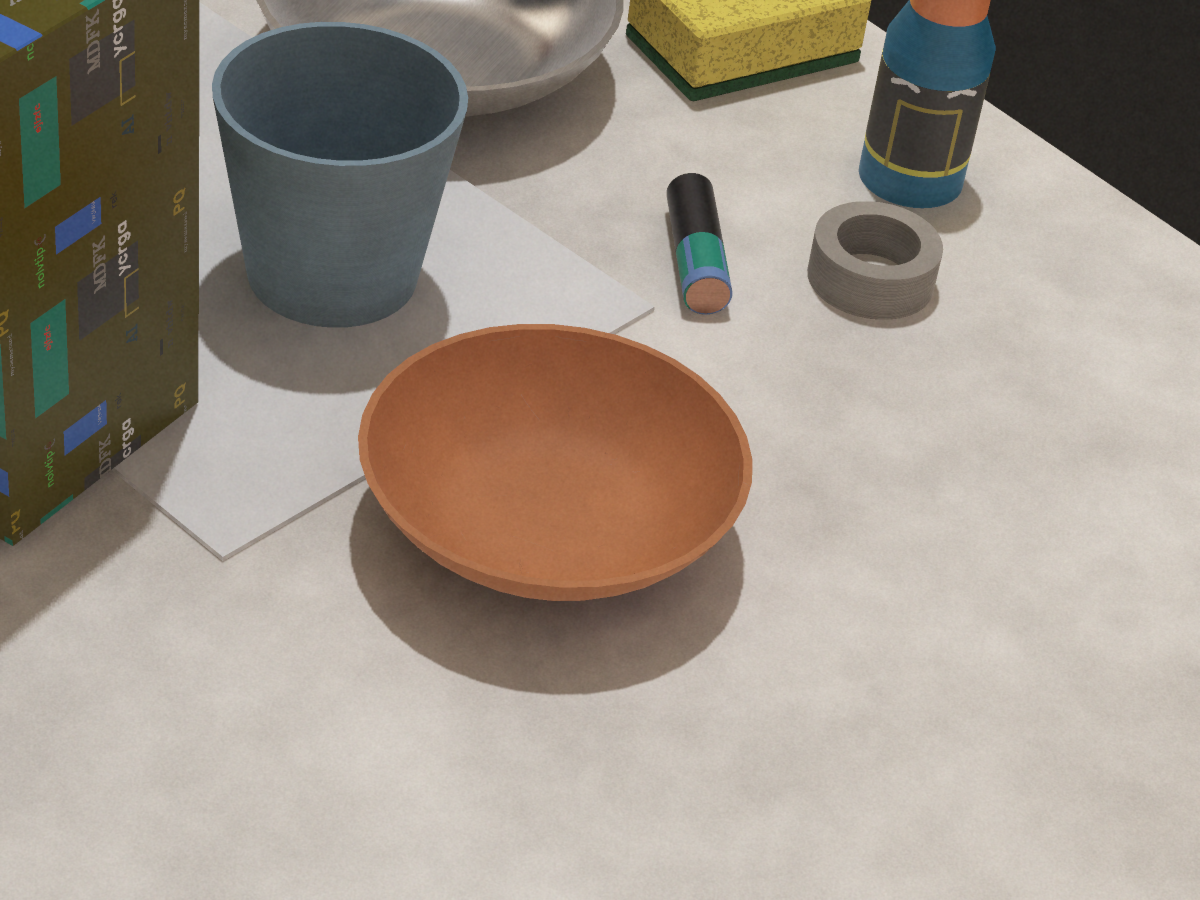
Q: how far away is the bowl seen at (554, 460) from the camera in this shot
In cm, please. Roughly is fine.
A: 89 cm
Q: What is the depth value of the cup seen at (327, 210), in cm? Roughly is fine.
A: 89 cm
Q: Quick one: depth of the battery seen at (698, 244), in cm? Roughly is fine.
A: 97 cm
Q: How far away does the point at (29, 822) sit from the point where this was shot, in cm? Roughly is fine.
A: 76 cm
Q: In the actual world, the battery seen at (698, 244) is how far from the point at (539, 563), in cm? Roughly is fine.
A: 17 cm
